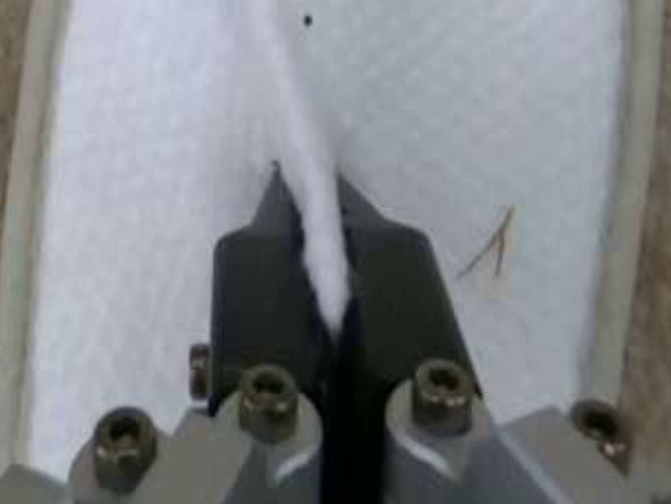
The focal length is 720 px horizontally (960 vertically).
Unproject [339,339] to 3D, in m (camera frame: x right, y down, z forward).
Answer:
(0.000, 0.010, 0.106)

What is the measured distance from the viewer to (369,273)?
0.108 metres

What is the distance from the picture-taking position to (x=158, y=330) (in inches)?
5.15

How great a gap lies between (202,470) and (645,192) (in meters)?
0.102

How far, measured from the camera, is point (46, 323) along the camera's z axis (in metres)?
0.129

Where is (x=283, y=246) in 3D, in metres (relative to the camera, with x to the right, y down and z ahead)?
(-0.009, -0.001, 0.111)

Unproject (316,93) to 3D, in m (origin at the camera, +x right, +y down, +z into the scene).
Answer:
(-0.004, -0.023, 0.136)

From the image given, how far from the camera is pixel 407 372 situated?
0.096 meters

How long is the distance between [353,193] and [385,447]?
45 mm

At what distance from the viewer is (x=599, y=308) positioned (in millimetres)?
141

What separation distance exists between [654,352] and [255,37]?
8.7 centimetres

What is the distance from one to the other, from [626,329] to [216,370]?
8.3cm

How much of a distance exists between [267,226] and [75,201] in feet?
0.140

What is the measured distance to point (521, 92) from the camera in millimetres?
143

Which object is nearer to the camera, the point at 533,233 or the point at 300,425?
the point at 300,425

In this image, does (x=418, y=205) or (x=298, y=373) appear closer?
(x=298, y=373)

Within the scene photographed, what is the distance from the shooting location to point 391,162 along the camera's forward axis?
13.9 centimetres

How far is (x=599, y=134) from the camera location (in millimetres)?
144

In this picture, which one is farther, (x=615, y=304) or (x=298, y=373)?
(x=615, y=304)

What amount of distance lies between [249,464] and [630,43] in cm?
10.6

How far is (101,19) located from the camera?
0.134 m
